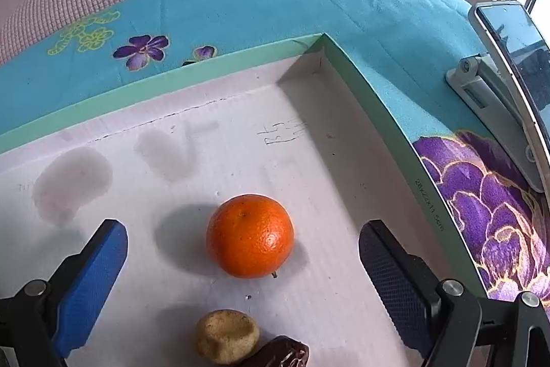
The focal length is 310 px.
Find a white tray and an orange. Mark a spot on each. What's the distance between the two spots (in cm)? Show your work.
White tray: at (283, 131), depth ≈ 17.5 cm
Orange: at (249, 234), depth ≈ 11.5 cm
Gap across the image ≈ 4.5 cm
Depth gap = 17.5 − 11.5 = 6.0 cm
Distance = √(gap across the image² + depth gap²) = √(4.5² + 6.0²) = 7.5 cm
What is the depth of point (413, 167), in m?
0.129
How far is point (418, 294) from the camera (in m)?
0.065
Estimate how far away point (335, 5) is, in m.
0.245
